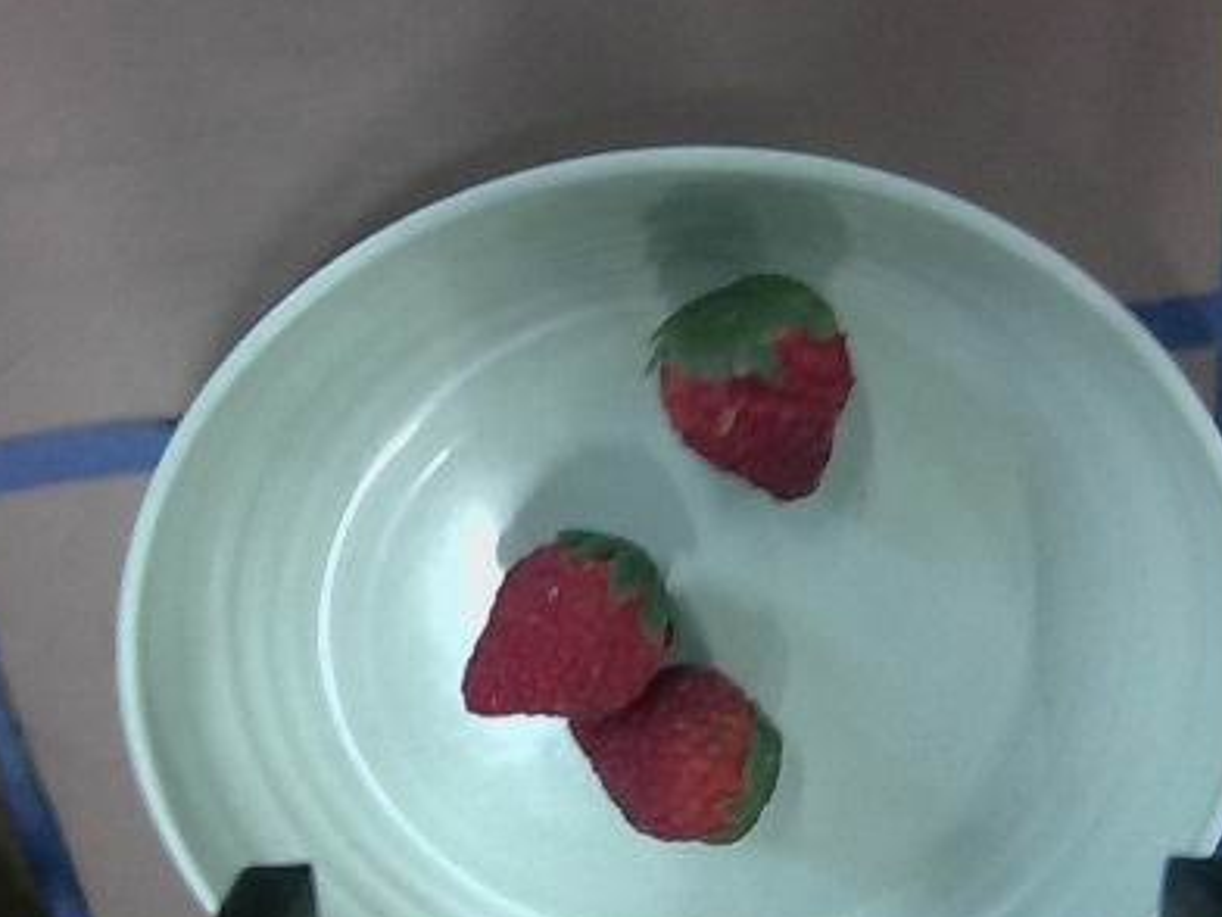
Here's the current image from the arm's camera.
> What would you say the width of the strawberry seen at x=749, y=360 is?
30 mm.
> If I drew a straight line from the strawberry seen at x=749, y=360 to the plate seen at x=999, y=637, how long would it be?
75 mm.
